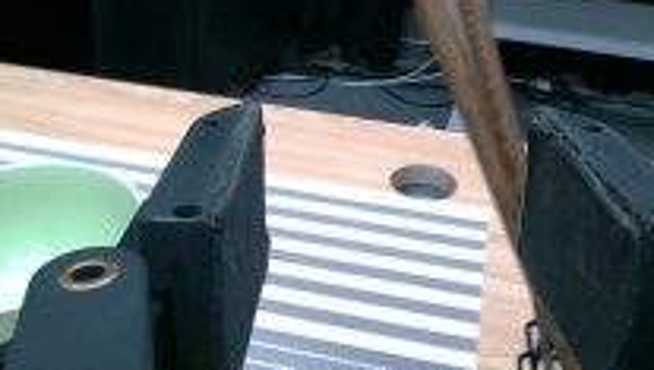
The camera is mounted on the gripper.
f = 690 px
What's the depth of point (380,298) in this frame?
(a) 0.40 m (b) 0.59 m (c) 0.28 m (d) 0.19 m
(a)
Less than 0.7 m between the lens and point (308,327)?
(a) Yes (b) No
(a)
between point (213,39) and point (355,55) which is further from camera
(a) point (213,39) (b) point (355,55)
(b)
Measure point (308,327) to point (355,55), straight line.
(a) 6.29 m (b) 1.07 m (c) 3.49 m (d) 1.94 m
(d)
